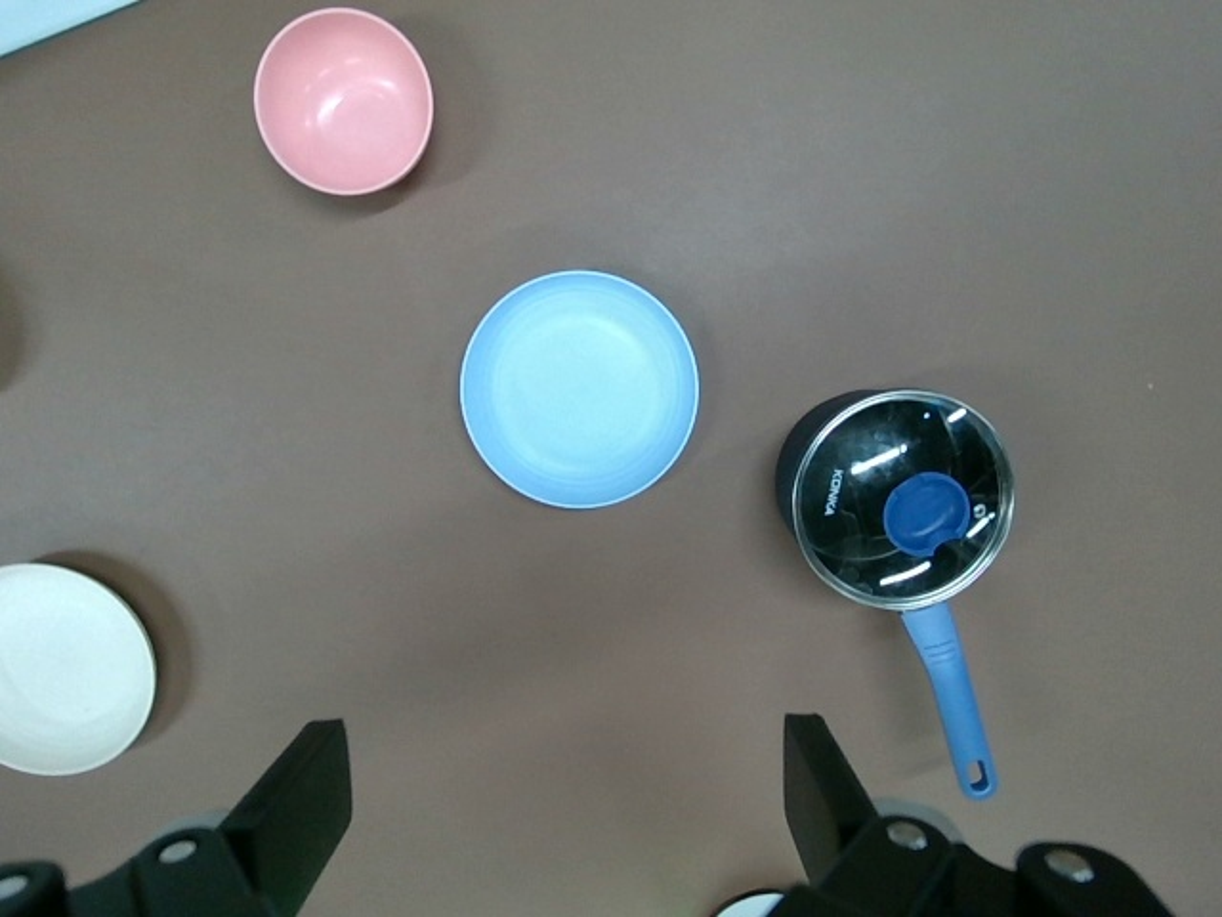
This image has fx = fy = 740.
[request] How wide must the gripper open to fit around the light blue plate at [579, 386]?
[reply] about 19.9cm
[request] Please compute the straight-line distance between the light blue plate at [579, 386] and the pink bowl at [340, 81].
[reply] about 31.2cm
